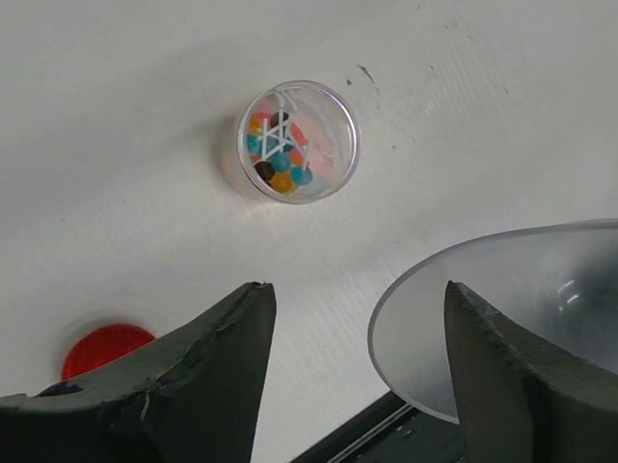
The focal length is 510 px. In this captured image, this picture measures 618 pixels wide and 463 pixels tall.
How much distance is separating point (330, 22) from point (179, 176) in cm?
16.0

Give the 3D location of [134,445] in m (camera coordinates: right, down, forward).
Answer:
(-0.021, 0.026, 0.063)

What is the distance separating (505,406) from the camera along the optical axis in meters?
0.08

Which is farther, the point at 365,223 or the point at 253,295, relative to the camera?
the point at 365,223

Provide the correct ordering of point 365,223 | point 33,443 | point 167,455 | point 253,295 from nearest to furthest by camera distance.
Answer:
point 33,443
point 167,455
point 253,295
point 365,223

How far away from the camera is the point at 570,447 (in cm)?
5.6

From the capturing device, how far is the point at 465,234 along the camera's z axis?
42.2 centimetres

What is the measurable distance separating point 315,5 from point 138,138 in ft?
0.53

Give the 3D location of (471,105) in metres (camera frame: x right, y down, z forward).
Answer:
(0.137, -0.107, 0.413)

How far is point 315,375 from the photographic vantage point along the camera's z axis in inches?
15.58

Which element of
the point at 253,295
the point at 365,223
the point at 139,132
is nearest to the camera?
the point at 253,295

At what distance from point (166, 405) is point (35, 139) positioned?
0.31 m

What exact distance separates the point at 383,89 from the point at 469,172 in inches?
4.02

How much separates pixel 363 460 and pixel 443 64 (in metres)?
0.33

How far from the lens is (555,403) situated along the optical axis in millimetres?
61

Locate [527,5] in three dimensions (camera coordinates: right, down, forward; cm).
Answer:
(19.1, -19.8, 42.1)

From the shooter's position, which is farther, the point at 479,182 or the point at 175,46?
the point at 479,182

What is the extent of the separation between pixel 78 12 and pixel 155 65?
5.4cm

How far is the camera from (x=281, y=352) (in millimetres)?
387

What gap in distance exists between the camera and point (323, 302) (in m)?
0.39

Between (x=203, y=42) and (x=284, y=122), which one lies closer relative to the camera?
(x=284, y=122)

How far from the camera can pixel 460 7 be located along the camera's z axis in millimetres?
404

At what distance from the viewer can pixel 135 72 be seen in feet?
1.14
